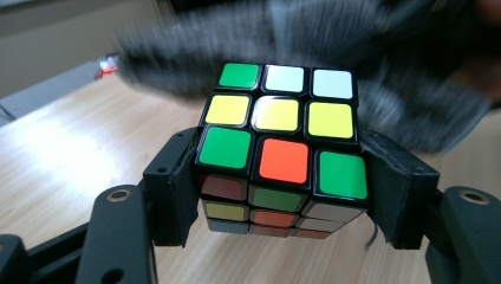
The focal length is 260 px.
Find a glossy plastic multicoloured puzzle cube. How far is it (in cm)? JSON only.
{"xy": [280, 162], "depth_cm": 8.4}
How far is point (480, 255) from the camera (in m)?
0.05
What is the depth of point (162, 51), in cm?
13.5
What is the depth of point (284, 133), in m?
0.09
